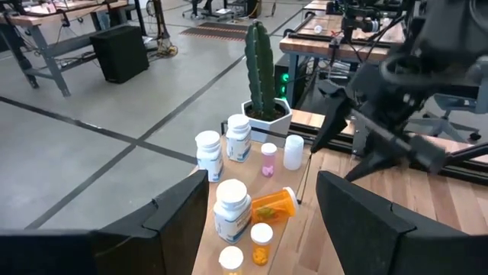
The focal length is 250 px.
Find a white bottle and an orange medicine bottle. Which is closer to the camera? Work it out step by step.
White bottle: at (207, 138), depth ≈ 41.6 cm
Orange medicine bottle: at (273, 207), depth ≈ 36.0 cm
Comparison: 36.0 < 41.6
Closer to the camera: orange medicine bottle
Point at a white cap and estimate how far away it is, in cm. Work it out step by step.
Position in the image: (231, 258)
Endpoints: (219, 258), (242, 258)
Span in pixels = 242 - 219 = 23 px
Physical span ≈ 2.6 cm
Depth = focal length * physical span / span in pixels = 250 * 2.6 / 23 = 28.3 cm
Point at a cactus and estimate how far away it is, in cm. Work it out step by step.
Position in the image: (260, 67)
Endpoints: (248, 71), (273, 69)
Span in pixels = sqrt((273 - 248)^2 + (71 - 69)^2) = 25 px
Physical span ≈ 6.2 cm
Depth = focal length * physical span / span in pixels = 250 * 6.2 / 25 = 62.0 cm
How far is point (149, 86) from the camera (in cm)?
307.5
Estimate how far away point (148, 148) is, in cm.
209.1
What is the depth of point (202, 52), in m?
4.11
